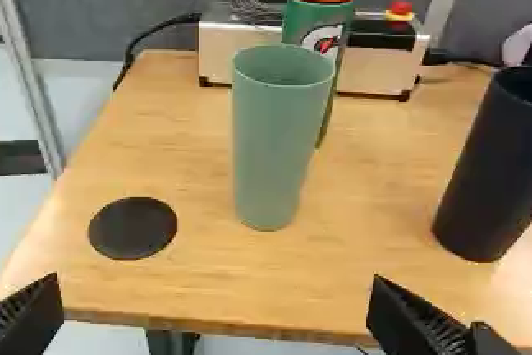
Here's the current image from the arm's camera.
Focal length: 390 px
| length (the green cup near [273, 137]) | 17.8 centimetres. |
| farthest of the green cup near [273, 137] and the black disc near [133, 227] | The black disc. |
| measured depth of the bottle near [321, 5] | 41.3 centimetres. |
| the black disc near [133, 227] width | 9.2 centimetres. |
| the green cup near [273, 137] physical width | 7.2 centimetres. |
